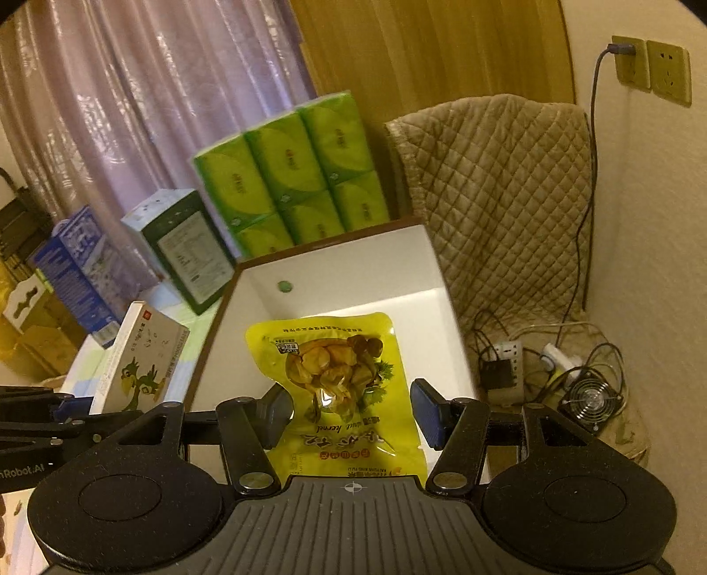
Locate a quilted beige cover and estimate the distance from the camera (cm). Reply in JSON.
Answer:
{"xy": [499, 186], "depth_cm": 54.6}

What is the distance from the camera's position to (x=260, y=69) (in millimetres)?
1067

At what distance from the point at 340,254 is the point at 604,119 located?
56.9 centimetres

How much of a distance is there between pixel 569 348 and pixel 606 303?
142mm

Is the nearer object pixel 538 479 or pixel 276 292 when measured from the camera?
pixel 538 479

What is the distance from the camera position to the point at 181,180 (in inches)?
52.50

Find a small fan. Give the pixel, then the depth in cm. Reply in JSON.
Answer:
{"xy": [592, 398], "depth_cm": 51.3}

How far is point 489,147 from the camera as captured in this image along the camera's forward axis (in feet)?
1.65

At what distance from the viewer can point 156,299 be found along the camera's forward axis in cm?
69.3

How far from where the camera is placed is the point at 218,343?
34.1 cm

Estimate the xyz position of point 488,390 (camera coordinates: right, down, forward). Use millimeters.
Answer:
(269, 167, 608)

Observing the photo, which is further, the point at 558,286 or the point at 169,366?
the point at 558,286

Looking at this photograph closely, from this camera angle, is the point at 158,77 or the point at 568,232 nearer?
the point at 568,232

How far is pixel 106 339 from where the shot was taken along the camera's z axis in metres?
0.60

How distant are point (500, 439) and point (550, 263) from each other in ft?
2.24

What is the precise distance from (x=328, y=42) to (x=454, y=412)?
582mm

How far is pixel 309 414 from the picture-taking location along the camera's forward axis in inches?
5.25

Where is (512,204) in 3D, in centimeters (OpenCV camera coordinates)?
(31.0, -19.7, 56.8)

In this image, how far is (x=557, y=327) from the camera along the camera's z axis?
0.69 m

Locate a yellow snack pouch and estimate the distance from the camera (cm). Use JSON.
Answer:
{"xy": [340, 385], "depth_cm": 13.9}
